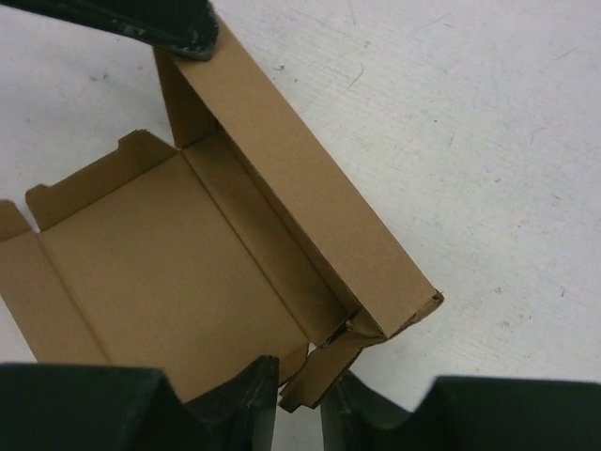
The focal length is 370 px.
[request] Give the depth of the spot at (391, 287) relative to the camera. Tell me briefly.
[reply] The depth of the spot at (391, 287) is 108 millimeters.
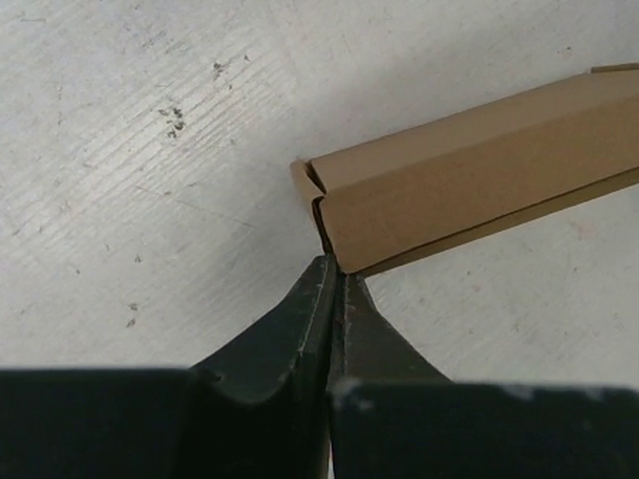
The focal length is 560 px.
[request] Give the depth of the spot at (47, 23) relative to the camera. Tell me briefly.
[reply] The depth of the spot at (47, 23) is 206 millimeters.
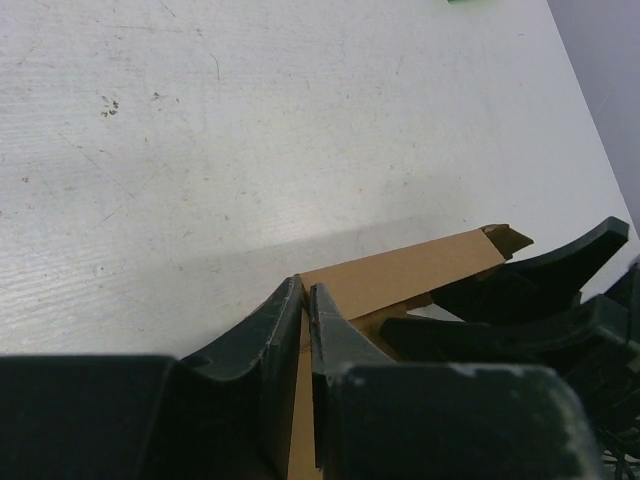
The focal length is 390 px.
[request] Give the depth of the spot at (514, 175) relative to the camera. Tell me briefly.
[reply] The depth of the spot at (514, 175) is 409 millimeters.
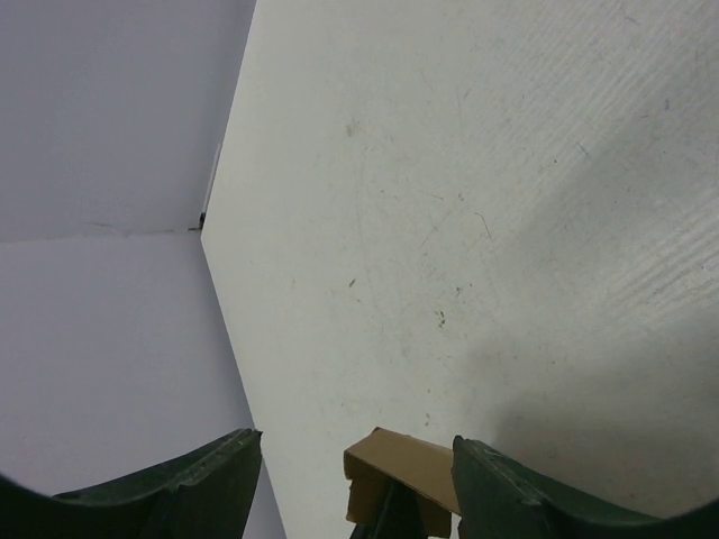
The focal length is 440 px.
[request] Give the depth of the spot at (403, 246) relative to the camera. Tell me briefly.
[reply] The depth of the spot at (403, 246) is 314 millimeters.
